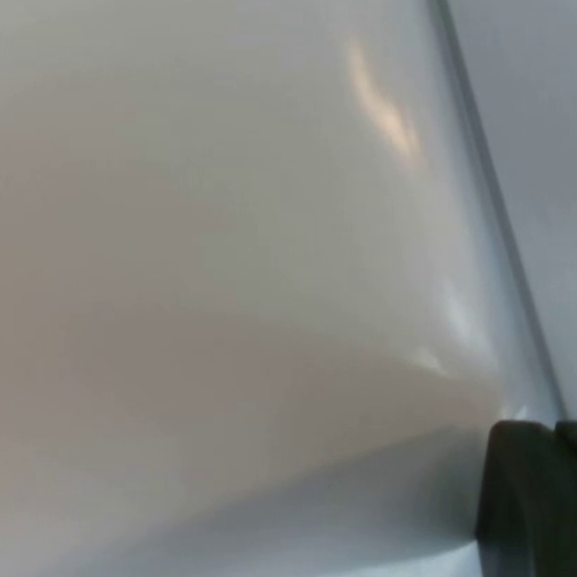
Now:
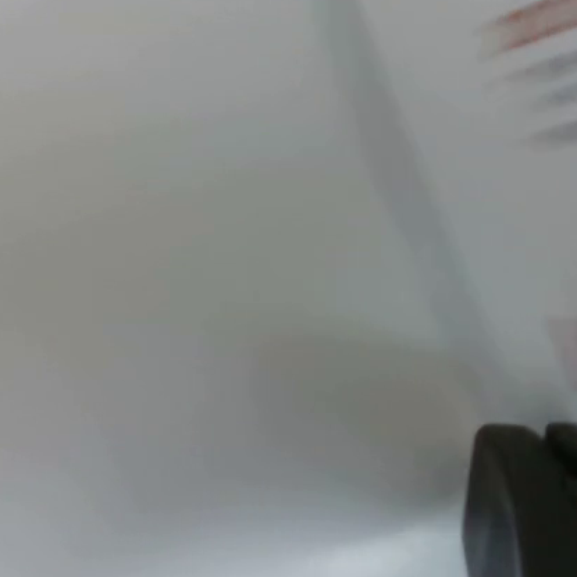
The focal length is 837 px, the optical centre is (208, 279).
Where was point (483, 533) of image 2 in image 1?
on the gripper
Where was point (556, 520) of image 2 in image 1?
on the gripper
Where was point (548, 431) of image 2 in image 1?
on the gripper
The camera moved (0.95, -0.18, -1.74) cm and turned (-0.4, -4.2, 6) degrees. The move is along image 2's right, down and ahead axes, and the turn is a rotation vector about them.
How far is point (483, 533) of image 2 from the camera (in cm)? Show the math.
Match in image 1: it moves with the camera, so can't triangulate
Depth ~ 10.6 cm
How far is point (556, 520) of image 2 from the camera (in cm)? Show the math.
Match in image 1: it moves with the camera, so can't triangulate
Depth ~ 8.5 cm
